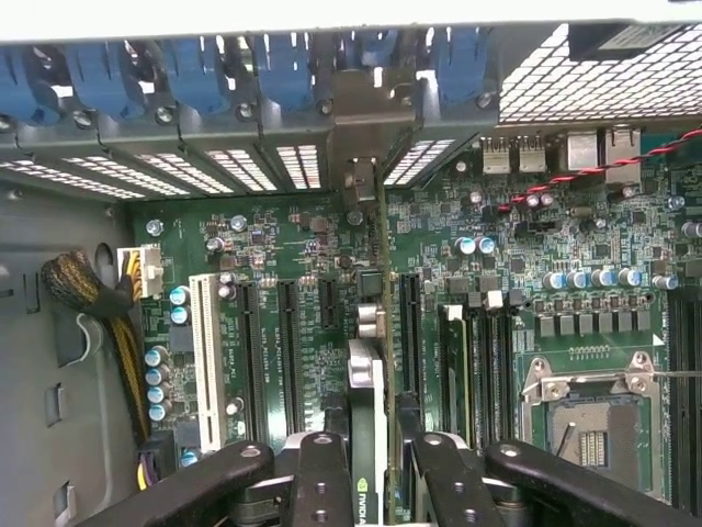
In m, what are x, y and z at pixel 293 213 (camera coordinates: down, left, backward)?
(-0.028, 0.028, -0.218)

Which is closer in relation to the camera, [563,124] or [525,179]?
[563,124]

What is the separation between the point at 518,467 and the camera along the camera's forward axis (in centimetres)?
9.3

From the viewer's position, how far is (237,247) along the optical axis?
0.22 m

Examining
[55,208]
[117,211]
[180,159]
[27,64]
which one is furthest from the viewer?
[117,211]

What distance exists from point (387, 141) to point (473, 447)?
170 mm

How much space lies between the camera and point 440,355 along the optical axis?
223 mm

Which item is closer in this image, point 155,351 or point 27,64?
point 27,64

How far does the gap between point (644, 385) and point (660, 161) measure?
11.8 cm

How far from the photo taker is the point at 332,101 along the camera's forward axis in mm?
109

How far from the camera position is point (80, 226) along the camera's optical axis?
180 millimetres

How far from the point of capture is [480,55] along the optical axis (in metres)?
0.10

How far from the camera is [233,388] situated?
0.716 feet

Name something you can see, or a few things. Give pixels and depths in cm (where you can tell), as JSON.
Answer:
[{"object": "gpu", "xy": [369, 378]}, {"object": "CPU socket", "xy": [593, 407], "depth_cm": 22.7}, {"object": "motherboard", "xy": [297, 253], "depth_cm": 21.9}]

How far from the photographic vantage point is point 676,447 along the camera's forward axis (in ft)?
0.76

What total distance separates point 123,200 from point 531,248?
205 mm

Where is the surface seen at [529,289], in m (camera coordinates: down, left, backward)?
(0.011, -0.094, -0.225)

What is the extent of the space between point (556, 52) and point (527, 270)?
0.417 ft
